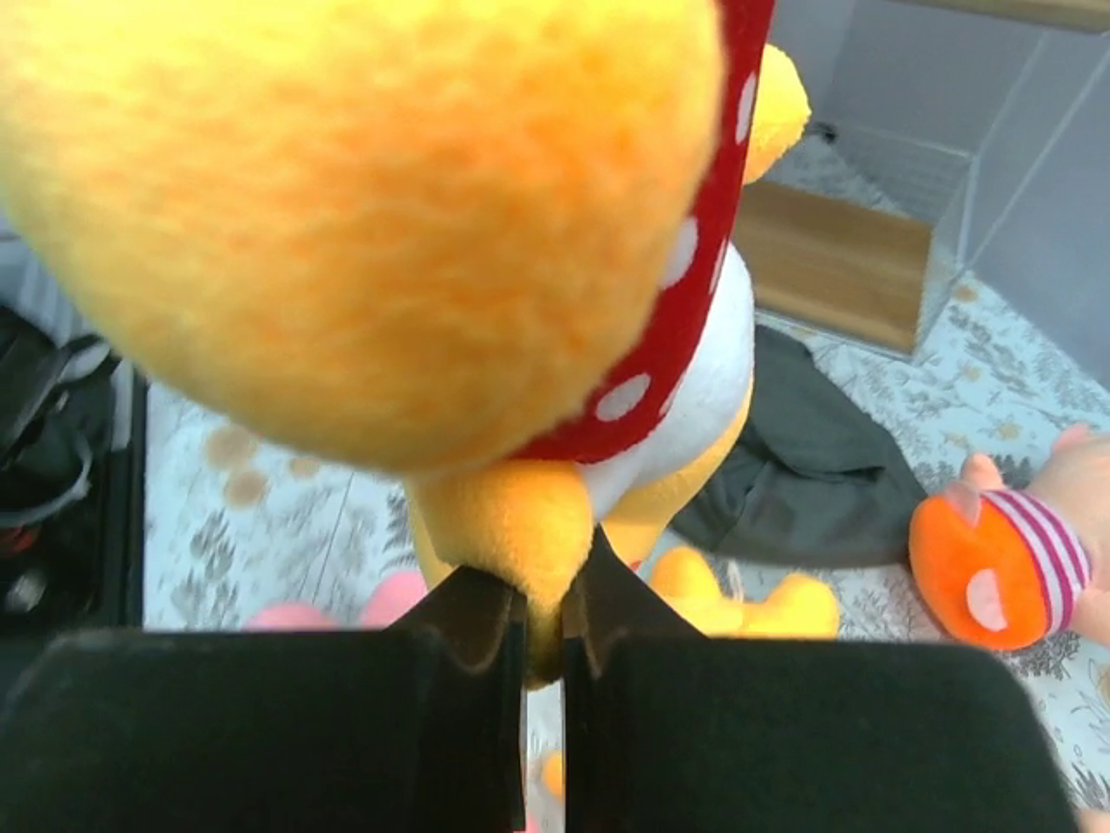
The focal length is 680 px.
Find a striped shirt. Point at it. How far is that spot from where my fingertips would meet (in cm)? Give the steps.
Where the fingertips would meet: at (549, 512), depth ≈ 14.9 cm
Striped shirt: at (1062, 563), depth ≈ 35.4 cm
Forward = object depth - fingertip depth = 35.4 - 14.9 = 20.5 cm
Right of the fingertips ≈ 26.8 cm
Down from the fingertips ≈ 5.4 cm
Straight-line distance = √(forward² + right² + down²) = √(20.5² + 26.8² + 5.4²) = 34.2 cm
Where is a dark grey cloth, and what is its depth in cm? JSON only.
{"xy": [816, 486], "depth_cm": 45.7}
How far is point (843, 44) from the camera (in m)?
0.738
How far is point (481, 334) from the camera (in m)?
0.070
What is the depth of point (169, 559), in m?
0.412
